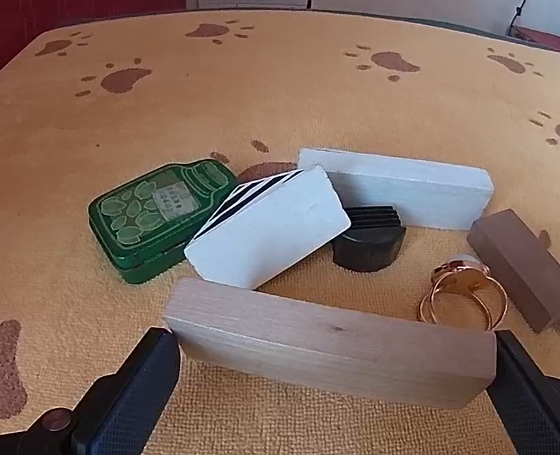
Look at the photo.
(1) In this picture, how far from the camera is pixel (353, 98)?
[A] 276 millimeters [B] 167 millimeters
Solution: A
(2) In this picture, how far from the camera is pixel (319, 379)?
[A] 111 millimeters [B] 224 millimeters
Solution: A
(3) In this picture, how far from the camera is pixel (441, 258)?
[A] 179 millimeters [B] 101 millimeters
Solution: A
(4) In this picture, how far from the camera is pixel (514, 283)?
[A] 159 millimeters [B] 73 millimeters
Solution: A
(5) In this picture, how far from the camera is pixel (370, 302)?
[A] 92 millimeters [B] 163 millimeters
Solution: B
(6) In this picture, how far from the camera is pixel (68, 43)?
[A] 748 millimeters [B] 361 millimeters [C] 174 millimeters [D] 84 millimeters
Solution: B
